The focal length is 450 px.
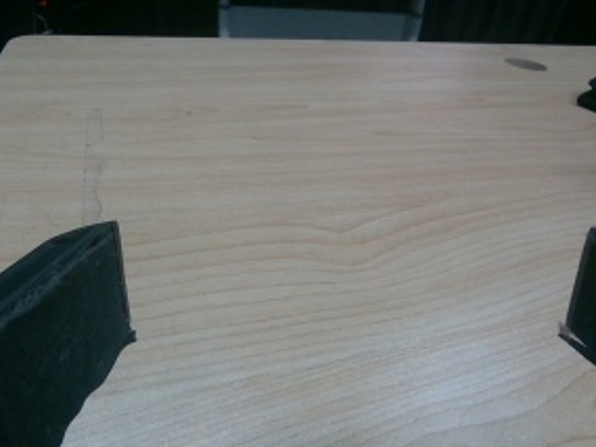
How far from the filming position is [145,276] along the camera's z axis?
190 millimetres

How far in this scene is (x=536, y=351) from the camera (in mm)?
175

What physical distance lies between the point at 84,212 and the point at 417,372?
16.9cm

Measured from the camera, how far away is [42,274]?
6.7 centimetres

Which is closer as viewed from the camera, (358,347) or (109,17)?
(358,347)

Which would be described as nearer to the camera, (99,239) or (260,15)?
(99,239)

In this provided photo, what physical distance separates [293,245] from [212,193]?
2.34 inches

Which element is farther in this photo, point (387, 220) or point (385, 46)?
point (385, 46)

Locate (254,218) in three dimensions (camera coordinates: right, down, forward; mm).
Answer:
(-22, -3, 231)

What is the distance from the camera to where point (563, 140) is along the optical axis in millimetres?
354

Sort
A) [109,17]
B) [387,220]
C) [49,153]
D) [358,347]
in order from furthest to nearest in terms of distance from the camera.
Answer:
[109,17], [49,153], [387,220], [358,347]

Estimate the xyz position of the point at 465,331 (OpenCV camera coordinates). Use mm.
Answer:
(67, 43, 181)

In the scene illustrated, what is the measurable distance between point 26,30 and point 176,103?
1083 mm

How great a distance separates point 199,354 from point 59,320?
0.099m

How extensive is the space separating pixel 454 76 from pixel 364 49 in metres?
0.112

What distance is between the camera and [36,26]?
116.4 centimetres

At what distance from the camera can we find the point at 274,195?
250 mm

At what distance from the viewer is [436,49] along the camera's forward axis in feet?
1.816

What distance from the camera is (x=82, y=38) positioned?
17.52 inches

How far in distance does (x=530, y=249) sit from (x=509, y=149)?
126 mm

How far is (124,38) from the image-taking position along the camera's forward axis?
0.460m

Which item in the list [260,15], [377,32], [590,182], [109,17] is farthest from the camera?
[377,32]

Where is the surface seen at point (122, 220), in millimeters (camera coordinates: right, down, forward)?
(-84, -1, 218)
